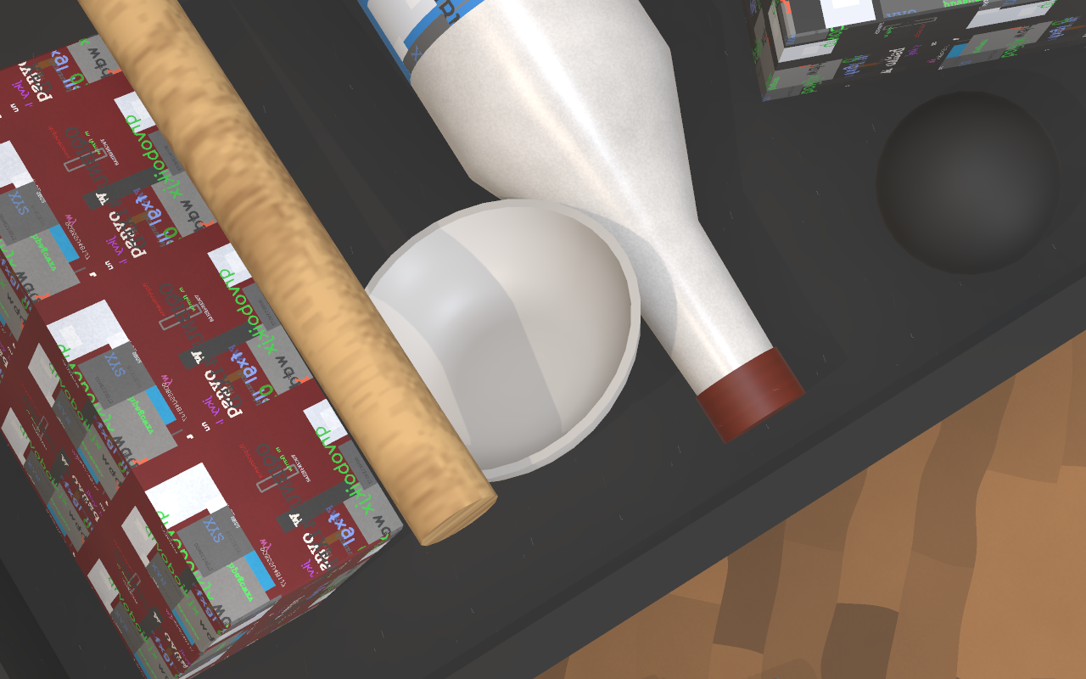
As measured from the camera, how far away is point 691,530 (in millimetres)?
586

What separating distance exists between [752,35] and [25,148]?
0.25 m

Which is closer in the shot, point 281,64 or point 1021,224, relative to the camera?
point 1021,224

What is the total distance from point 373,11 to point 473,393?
126 millimetres

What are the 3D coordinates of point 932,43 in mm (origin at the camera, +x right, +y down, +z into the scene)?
(126, -95, 645)

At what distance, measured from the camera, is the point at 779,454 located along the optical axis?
0.66 m

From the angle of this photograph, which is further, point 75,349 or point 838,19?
point 838,19

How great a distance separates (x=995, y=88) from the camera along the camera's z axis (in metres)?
0.68

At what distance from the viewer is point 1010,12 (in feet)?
2.05

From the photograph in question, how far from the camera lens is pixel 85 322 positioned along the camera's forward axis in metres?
0.56

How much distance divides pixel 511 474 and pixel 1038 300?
8.05 inches

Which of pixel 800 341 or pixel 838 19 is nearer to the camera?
pixel 838 19

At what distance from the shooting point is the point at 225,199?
1.859ft

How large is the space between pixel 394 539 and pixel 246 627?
0.292ft

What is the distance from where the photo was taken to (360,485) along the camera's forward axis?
57.6 cm

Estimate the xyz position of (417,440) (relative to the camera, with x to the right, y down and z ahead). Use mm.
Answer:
(-34, 27, 544)

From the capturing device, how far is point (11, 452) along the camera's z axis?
66.1cm
